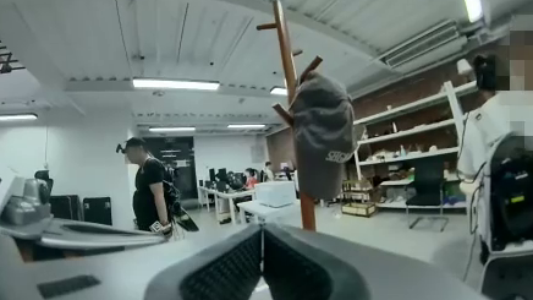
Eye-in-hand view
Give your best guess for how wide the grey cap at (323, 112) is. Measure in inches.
4.9 inches

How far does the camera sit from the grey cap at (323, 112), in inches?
13.4 inches

